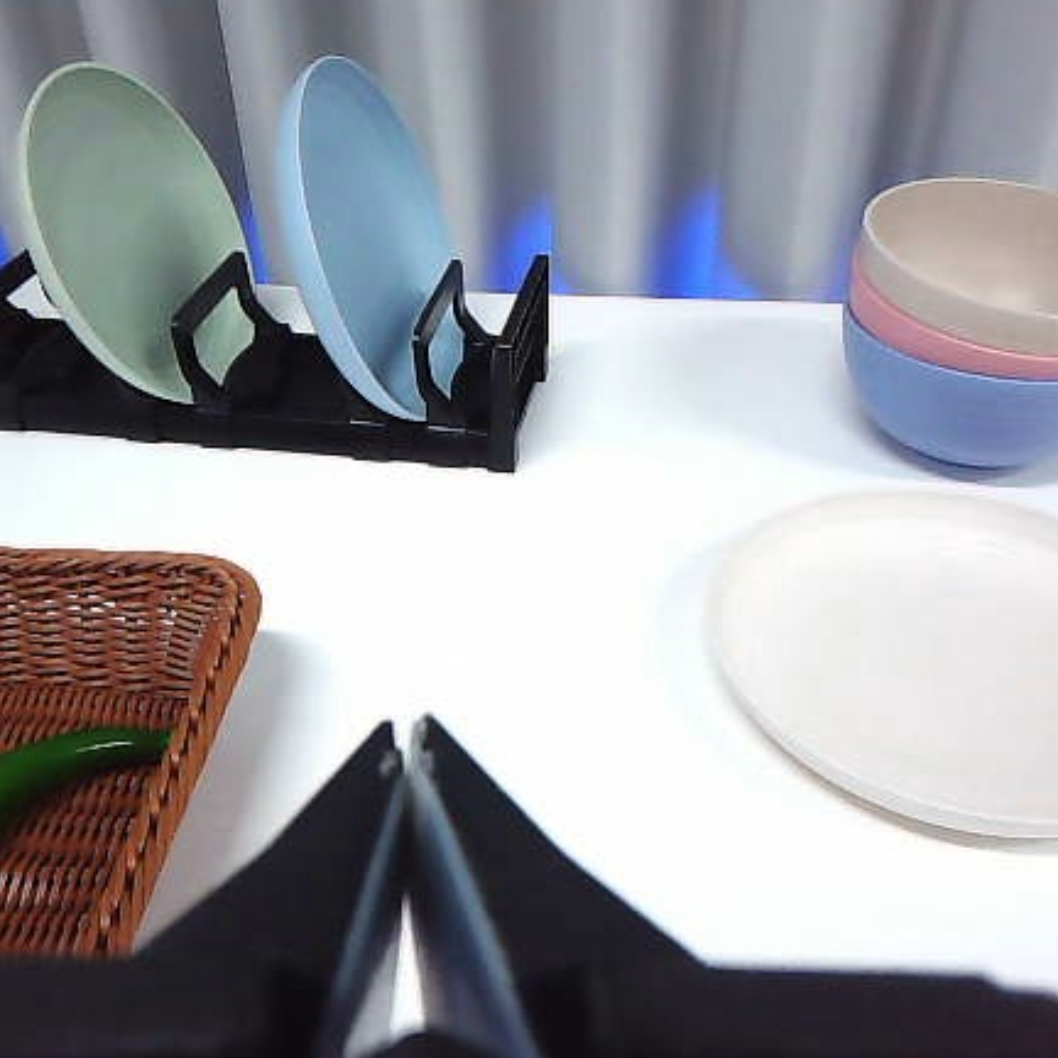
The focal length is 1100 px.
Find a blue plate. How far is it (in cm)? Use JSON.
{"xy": [366, 209], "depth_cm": 62.8}
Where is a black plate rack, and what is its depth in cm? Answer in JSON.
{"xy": [194, 380], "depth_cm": 64.2}
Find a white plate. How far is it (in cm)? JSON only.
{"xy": [953, 662], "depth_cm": 47.1}
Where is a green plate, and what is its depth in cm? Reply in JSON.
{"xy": [126, 197], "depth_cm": 66.2}
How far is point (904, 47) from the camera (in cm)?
66.1
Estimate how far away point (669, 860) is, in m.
0.409
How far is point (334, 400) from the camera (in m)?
0.659
